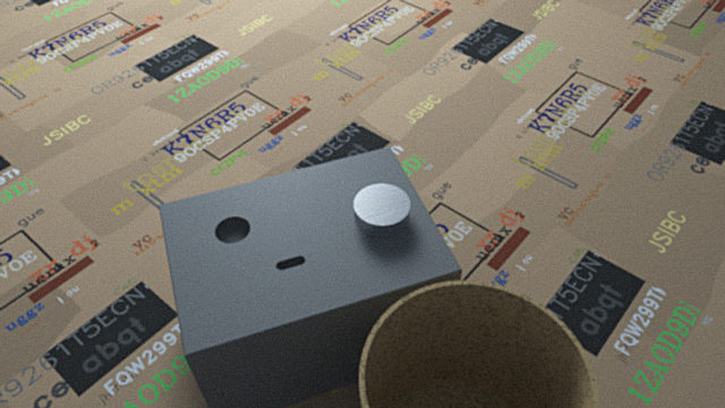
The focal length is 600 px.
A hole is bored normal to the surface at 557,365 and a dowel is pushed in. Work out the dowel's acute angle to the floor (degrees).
1
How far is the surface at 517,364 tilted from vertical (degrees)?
6
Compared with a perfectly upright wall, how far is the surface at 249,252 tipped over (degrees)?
90
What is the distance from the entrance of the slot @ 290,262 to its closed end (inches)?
0.2
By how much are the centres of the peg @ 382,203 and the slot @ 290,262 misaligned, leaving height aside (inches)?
1.7
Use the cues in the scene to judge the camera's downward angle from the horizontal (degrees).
47
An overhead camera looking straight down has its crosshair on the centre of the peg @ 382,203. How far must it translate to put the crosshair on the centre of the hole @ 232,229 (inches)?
2.4
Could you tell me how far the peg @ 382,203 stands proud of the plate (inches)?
0.3
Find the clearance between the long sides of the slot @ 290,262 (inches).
0.2
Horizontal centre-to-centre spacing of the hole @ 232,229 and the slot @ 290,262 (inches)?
1.2
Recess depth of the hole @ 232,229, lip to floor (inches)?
0.2
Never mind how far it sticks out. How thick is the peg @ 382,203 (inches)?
0.9
